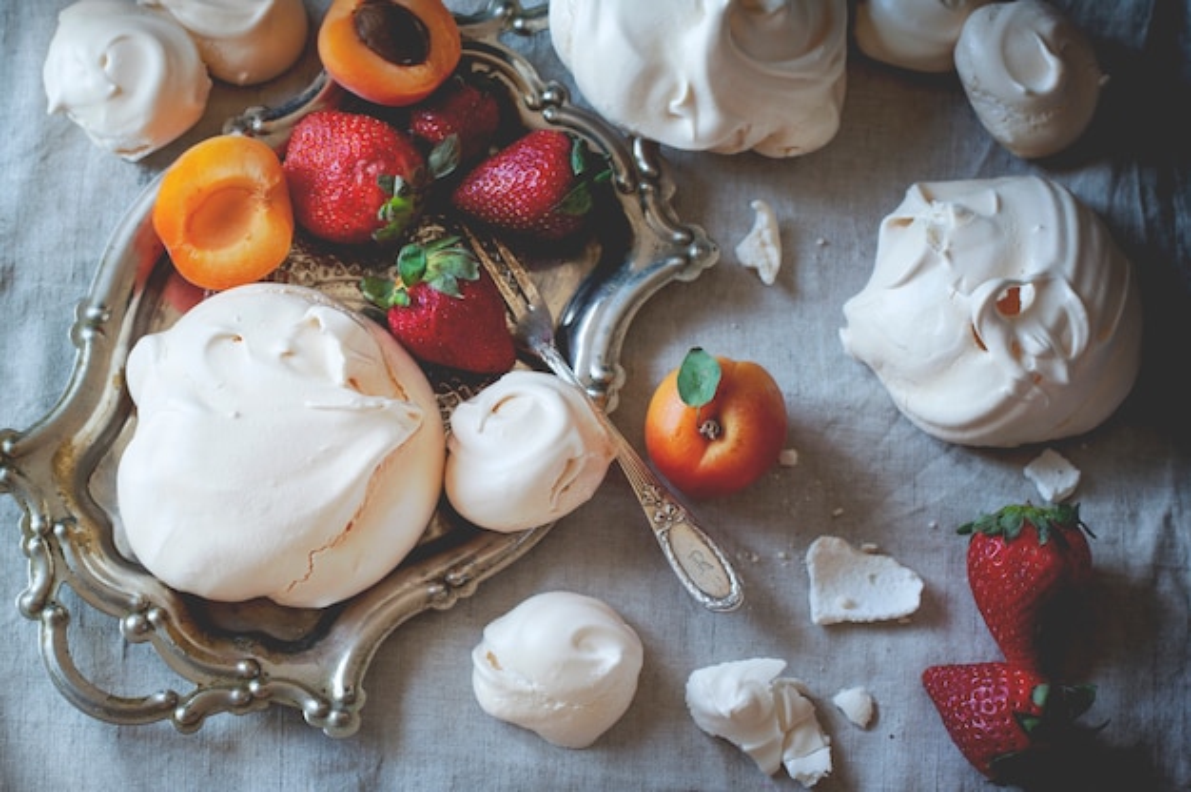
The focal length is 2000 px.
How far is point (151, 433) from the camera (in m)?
0.615
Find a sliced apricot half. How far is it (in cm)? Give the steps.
Position in the image: (225, 212)
Edge pixels: (219, 290), (231, 136)
Apparent size = sqrt((231 - 219)**2 + (290 - 136)**2) = 154 px
Actual size ~ 4.9 cm
Depth = focal length * actual size / apparent size = 2000 * 4.9 / 154 = 63.6 cm
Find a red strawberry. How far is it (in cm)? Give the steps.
Position in the image: (1026, 572)
Edge pixels: (1007, 659), (1041, 507)
Apparent size = sqrt((1041 - 1007)**2 + (659 - 507)**2) = 156 px
Actual size ~ 5.0 cm
Depth = focal length * actual size / apparent size = 2000 * 5.0 / 156 = 64.1 cm
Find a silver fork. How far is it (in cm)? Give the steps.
Position in the image: (640, 476)
Edge pixels: (468, 229), (731, 610)
Apparent size = sqrt((731 - 468)**2 + (610 - 229)**2) = 463 px
Actual size ~ 15.0 cm
Depth = focal length * actual size / apparent size = 2000 * 15.0 / 463 = 64.8 cm
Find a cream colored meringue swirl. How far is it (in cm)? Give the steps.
Position in the image: (278, 448)
Edge pixels: (126, 448), (442, 455)
Apparent size = sqrt((442 - 126)**2 + (455 - 448)**2) = 316 px
Actual size ~ 9.7 cm
Depth = focal length * actual size / apparent size = 2000 * 9.7 / 316 = 61.4 cm
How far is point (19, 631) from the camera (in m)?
0.648
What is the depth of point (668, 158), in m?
0.682
